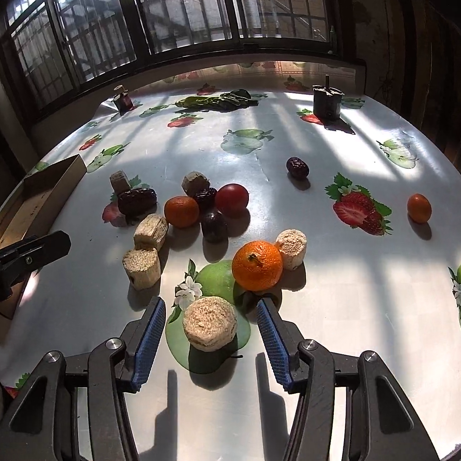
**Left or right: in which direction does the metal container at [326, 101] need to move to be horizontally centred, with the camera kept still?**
left

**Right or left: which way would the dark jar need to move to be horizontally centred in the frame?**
right

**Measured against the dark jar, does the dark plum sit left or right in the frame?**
right

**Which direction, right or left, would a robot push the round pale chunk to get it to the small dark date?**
right

